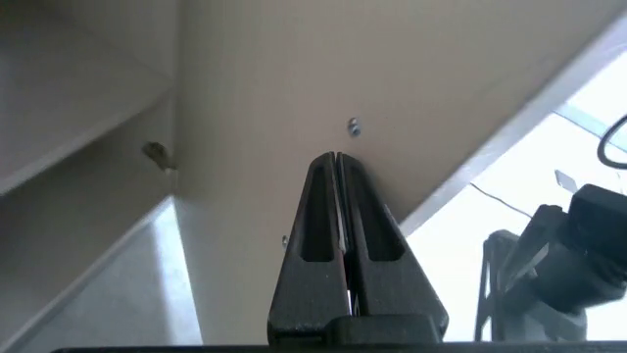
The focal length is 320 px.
Check: the spot at <157, 279> nearer than 40 cm to camera? True or false?
Answer:
false
How far does the camera sit from the spot at <172, 251>?
Answer:
73.7 cm
Depth to the spot at <66, 338>, please.
Answer:
58.1 cm
Checking: how far is the spot at <93, 339> from my camera right now?
Answer:
58.9 cm
Quick check: how far is the spot at <172, 251> from the spot at <58, 321>?
Answer:
23.5 cm
How far does the camera sit from the spot at <58, 321>?
Answer:
58.9 cm
